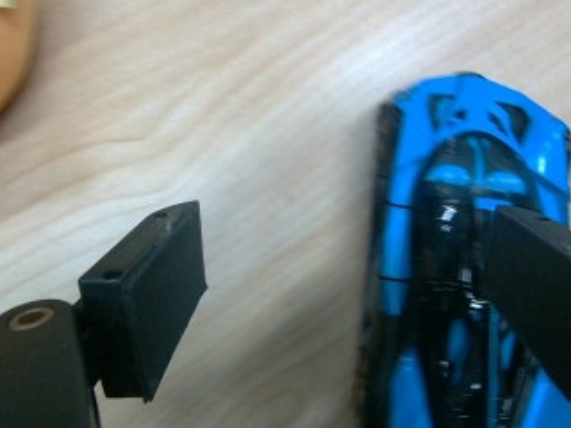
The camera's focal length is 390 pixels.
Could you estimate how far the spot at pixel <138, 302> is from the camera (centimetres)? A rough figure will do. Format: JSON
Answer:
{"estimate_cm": 7}
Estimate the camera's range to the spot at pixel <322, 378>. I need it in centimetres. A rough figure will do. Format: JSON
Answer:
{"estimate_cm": 14}
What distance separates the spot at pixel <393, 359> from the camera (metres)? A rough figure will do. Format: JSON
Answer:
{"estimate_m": 0.12}
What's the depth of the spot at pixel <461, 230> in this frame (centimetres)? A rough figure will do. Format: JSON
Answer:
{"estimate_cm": 11}
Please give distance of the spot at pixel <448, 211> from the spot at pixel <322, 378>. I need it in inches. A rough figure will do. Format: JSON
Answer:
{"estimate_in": 3}
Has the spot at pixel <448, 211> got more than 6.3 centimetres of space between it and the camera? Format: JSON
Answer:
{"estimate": true}
